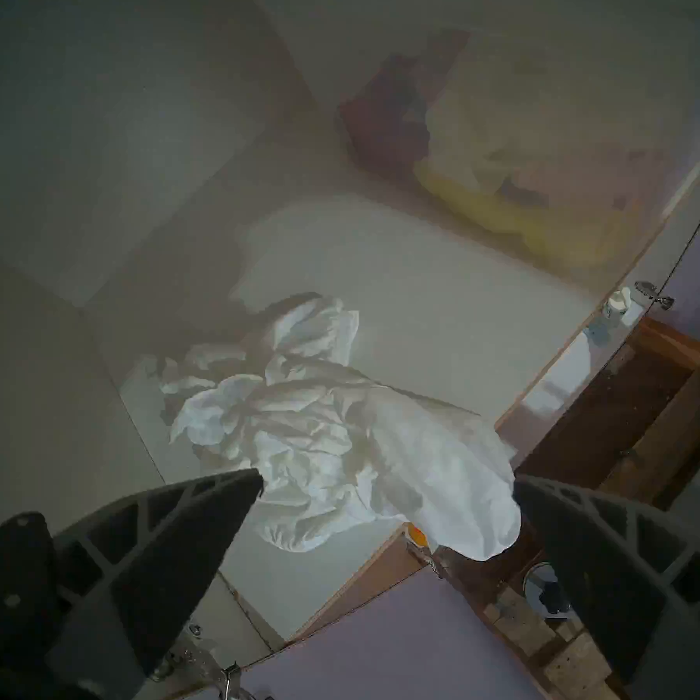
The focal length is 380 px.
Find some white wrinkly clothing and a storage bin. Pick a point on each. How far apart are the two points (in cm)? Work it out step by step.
White wrinkly clothing: at (350, 446), depth ≈ 26.0 cm
Storage bin: at (484, 121), depth ≈ 24.7 cm
Gap across the image ≈ 24.4 cm
Depth gap = 26.0 - 24.7 = 1.3 cm
Straight-line distance = √(gap across the image² + depth gap²) = √(24.4² + 1.3²) = 24.4 cm
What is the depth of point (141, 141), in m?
0.42
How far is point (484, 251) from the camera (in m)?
0.34
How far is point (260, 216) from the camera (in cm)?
44.9
